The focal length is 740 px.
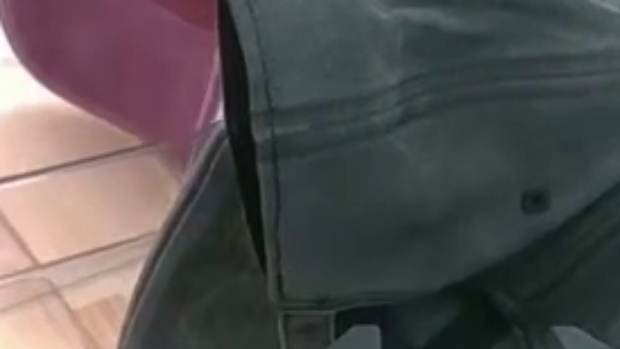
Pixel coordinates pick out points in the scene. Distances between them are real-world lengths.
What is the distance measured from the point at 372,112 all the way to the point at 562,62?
0.186ft

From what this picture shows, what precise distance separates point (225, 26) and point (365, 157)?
1.81 inches

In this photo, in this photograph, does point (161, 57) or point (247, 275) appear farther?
point (161, 57)

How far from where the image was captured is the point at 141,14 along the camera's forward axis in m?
0.357

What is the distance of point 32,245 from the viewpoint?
32.9cm

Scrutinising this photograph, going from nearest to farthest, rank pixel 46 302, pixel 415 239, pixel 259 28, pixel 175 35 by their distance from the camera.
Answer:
pixel 259 28 < pixel 415 239 < pixel 46 302 < pixel 175 35

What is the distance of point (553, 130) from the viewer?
202 mm

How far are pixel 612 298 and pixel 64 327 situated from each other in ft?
0.701

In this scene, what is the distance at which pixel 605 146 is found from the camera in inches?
7.94

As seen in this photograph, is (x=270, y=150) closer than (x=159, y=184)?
Yes

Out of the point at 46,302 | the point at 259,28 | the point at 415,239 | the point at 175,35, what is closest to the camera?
the point at 259,28

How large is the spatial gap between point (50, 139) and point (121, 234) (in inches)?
2.63

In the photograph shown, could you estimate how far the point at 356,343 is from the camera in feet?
0.313

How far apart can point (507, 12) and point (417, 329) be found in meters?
0.101

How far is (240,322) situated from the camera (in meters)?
0.226

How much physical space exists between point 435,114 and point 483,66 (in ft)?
0.061

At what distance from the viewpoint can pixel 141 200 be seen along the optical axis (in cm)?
37.3

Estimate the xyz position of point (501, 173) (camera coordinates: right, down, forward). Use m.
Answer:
(0.054, 0.000, 0.203)

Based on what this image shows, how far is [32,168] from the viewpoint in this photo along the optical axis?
1.190 feet

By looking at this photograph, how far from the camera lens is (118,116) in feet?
1.277

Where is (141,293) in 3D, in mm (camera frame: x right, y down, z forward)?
(-51, 37, 229)

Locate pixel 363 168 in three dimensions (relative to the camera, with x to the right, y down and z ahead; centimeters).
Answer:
(1.4, -0.1, 18.7)

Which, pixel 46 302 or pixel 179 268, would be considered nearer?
pixel 179 268
